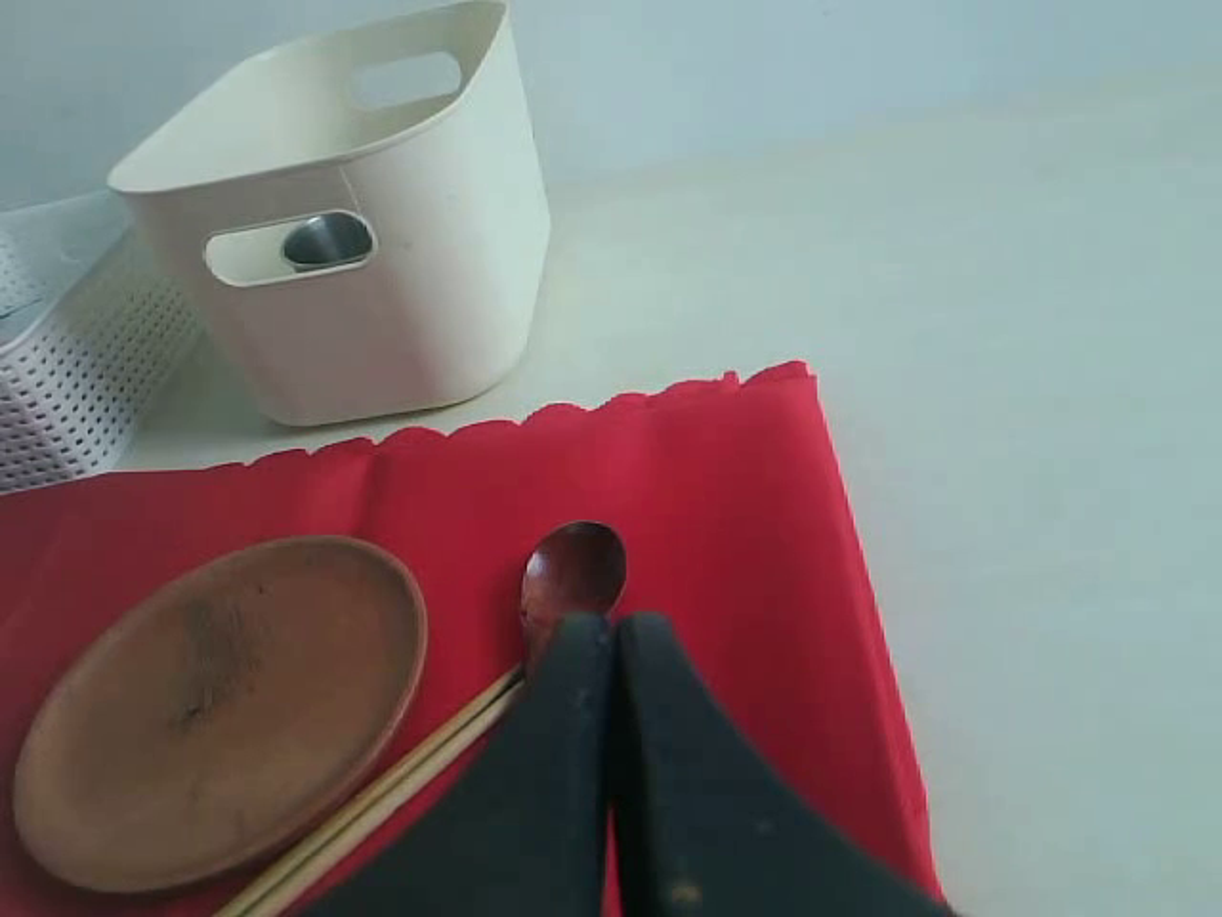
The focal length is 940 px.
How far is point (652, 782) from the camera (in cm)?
7.9
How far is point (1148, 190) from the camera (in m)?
0.508
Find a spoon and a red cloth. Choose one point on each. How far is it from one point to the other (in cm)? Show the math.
Spoon: at (579, 564), depth ≈ 35.9 cm
Red cloth: at (715, 478), depth ≈ 38.8 cm
Offset in the image plane ≈ 6.3 cm
Depth offset = 38.8 - 35.9 = 2.9 cm
Total distance = √(offset in the image plane² + depth offset²) = √(6.3² + 2.9²) = 6.9 cm
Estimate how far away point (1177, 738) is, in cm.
27.0
